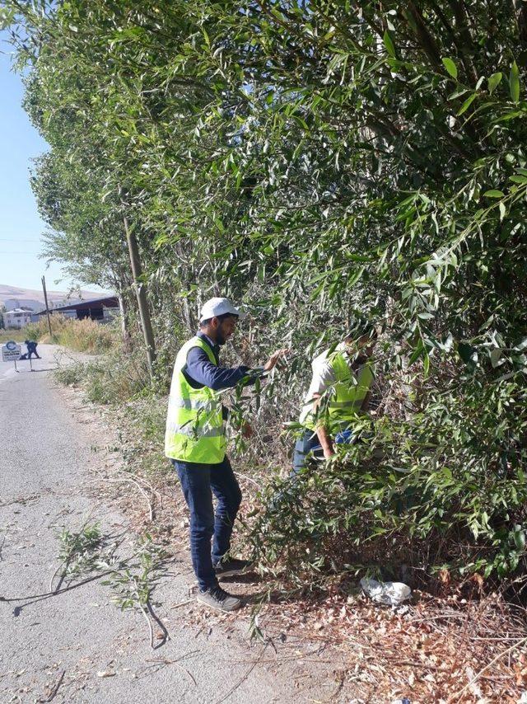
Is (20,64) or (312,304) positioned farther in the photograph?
(20,64)

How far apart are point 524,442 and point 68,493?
17.8 ft

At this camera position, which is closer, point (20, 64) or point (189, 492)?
point (189, 492)

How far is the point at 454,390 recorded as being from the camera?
130 inches

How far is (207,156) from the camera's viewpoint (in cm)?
421

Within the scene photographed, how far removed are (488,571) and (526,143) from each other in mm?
2217

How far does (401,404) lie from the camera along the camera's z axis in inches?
159

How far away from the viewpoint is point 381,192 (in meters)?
3.34

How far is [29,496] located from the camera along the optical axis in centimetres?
703

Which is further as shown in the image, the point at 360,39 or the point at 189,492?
the point at 189,492

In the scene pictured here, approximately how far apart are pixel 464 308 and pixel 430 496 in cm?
119

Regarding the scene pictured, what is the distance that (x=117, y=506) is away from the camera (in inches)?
255

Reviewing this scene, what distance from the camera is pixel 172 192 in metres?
4.56

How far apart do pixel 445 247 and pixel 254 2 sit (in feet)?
6.44

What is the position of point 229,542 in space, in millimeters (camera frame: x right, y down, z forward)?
(-268, 1496, 4781)

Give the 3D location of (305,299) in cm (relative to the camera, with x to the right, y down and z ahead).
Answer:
(28, -34, 400)

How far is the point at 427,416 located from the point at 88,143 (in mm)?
7796

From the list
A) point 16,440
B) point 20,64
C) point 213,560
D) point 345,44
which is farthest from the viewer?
point 16,440

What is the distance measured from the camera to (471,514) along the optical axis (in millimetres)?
3291

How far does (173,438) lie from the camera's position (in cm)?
440

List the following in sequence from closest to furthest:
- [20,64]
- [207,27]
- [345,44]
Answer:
1. [345,44]
2. [207,27]
3. [20,64]

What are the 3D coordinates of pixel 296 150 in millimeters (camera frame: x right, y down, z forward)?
(172, -1039, 3145)

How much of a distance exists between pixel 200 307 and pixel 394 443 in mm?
3987
